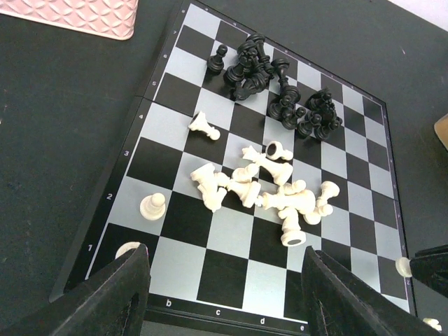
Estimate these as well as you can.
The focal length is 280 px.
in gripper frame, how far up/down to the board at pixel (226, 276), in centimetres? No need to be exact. down by 7
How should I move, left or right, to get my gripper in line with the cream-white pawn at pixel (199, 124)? left
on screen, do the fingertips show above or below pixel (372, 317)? Above
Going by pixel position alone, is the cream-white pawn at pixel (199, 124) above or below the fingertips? Above
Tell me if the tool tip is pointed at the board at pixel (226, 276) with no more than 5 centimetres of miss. No
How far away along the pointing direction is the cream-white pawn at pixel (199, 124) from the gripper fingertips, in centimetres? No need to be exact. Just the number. 13
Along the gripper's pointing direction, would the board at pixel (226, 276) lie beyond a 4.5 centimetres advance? Yes
